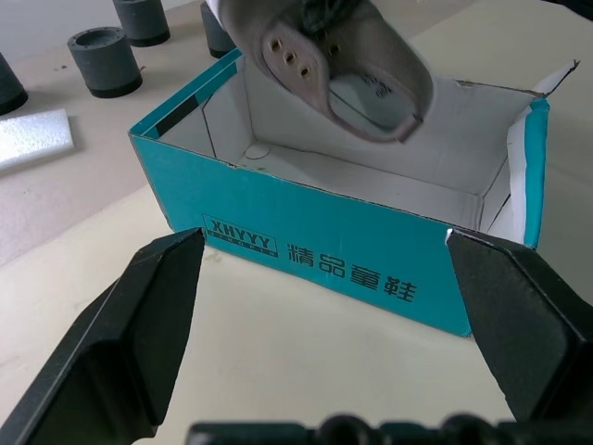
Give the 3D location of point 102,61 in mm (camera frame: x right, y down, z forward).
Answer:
(-188, -158, 350)

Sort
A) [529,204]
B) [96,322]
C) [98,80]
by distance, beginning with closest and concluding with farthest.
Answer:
[96,322] < [529,204] < [98,80]

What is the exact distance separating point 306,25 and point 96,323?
15.2 cm

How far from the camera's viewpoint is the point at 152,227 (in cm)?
25.6

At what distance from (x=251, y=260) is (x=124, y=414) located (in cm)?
16.9

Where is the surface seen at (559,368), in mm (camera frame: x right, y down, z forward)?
(45, 25, 61)

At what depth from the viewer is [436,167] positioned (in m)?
0.260

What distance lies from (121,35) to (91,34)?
0.039 m

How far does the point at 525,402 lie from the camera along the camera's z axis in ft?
0.224

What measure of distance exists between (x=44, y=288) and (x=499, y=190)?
0.965 feet

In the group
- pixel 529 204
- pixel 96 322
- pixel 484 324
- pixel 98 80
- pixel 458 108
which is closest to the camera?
pixel 96 322

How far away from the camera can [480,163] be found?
24.5 cm

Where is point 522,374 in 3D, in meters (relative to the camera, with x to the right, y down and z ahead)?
(0.044, 0.029, 0.070)

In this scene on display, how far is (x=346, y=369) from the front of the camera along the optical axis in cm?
19.0

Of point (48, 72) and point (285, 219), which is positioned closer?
point (285, 219)

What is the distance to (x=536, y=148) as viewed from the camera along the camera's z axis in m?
0.180

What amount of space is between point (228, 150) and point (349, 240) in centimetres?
14.3

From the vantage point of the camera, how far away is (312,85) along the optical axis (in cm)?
17.5

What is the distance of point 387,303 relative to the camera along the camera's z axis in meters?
0.203

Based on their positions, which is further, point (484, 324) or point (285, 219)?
point (285, 219)

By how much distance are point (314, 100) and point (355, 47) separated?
0.100 feet

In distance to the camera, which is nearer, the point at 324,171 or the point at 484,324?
the point at 484,324

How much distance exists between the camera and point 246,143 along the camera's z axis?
0.982ft
